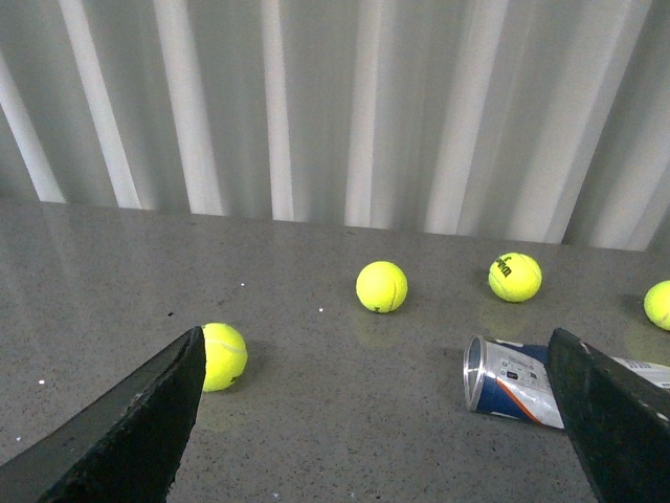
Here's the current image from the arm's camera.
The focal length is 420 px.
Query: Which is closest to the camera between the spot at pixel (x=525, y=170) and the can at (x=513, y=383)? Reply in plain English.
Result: In the comparison between the spot at pixel (x=525, y=170) and the can at (x=513, y=383), the closer to the camera is the can at (x=513, y=383).
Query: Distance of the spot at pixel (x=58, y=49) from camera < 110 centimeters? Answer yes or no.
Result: Yes
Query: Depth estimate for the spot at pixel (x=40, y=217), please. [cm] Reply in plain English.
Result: Measured from the camera, the spot at pixel (x=40, y=217) is 74.2 centimeters away.
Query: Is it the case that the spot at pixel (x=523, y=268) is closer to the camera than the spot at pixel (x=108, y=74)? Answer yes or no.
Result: Yes
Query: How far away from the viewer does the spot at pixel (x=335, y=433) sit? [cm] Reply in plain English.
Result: Measured from the camera, the spot at pixel (x=335, y=433) is 39.6 centimeters away.
